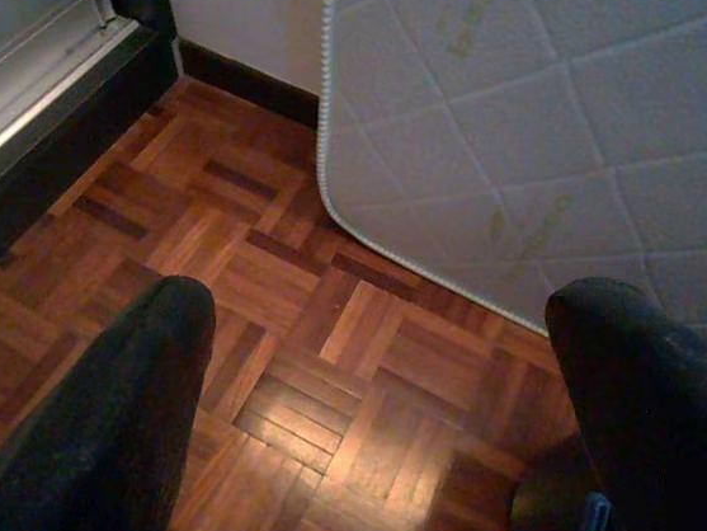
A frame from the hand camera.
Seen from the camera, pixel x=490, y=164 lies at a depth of 50 cm.
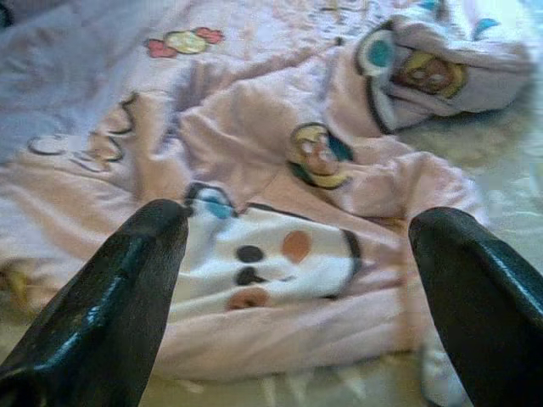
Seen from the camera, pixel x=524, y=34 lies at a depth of 50 cm.
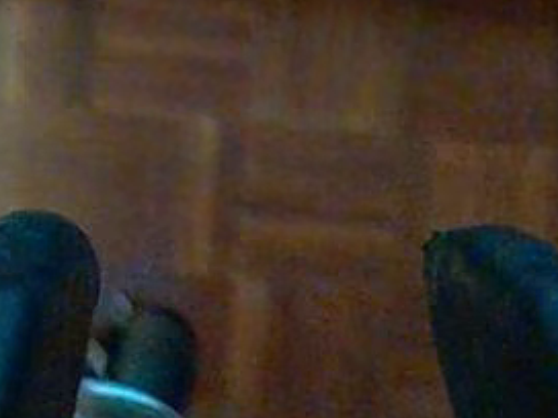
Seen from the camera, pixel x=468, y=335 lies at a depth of 9 cm.
